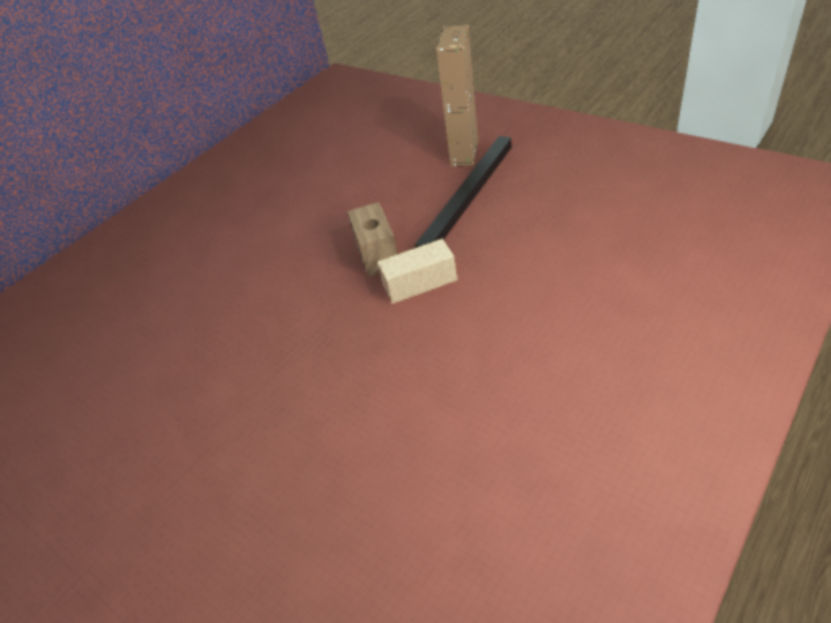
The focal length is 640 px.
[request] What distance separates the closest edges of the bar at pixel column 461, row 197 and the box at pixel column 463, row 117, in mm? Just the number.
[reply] 18
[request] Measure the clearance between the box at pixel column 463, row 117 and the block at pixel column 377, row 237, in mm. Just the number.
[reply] 186
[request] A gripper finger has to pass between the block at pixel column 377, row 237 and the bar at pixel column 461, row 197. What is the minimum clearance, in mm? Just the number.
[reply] 29
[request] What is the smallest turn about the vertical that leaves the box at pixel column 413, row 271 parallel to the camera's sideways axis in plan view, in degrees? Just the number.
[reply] 20
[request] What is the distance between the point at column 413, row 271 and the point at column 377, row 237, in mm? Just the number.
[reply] 74
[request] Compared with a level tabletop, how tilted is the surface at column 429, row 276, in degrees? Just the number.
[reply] 90
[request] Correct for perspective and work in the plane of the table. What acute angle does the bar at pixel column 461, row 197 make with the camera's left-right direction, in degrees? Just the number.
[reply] 61
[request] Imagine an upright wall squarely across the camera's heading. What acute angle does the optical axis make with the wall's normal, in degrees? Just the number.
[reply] 45
